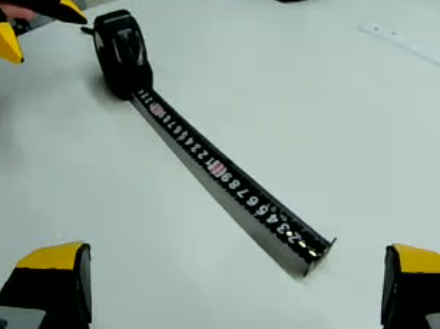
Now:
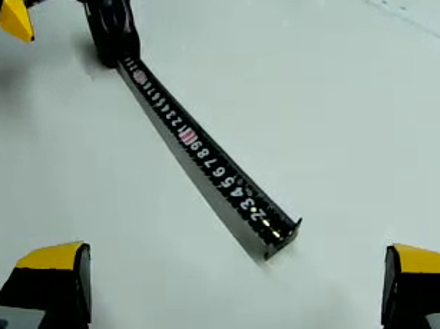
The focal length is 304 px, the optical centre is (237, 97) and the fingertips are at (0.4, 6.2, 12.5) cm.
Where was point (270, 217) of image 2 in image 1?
[305, 239]
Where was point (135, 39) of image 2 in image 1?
[148, 71]
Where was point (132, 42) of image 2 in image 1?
[146, 74]
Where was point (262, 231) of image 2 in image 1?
[301, 251]
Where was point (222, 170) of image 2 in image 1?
[256, 199]
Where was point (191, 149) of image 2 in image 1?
[222, 181]
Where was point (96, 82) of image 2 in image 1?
[112, 114]
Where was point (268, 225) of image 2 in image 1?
[304, 245]
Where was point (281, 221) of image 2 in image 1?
[316, 241]
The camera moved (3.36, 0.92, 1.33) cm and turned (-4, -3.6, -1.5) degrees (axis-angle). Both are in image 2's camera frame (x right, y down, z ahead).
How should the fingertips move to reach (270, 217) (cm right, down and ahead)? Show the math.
Same point in image 1: (305, 239)
Lens distortion: too large to triangulate
Estimated depth ≈ 16.3 cm
Right of the camera ≈ 1.9 cm
Down from the camera ≈ 6.9 cm
From the fingertips = (right, down, depth) − fingertips = (1.9, 6.9, 16.3) − (0.4, 6.2, 12.5) = (1.5, 0.7, 3.8) cm
Between the fingers? no
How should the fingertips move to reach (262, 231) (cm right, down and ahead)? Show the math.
Same point in image 1: (301, 251)
Lens distortion: too large to triangulate
Estimated depth ≈ 15.8 cm
Right of the camera ≈ 1.4 cm
Down from the camera ≈ 7.5 cm
From the fingertips = (right, down, depth) − fingertips = (1.4, 7.5, 15.8) − (0.4, 6.2, 12.5) = (1.0, 1.3, 3.3) cm
Between the fingers? no
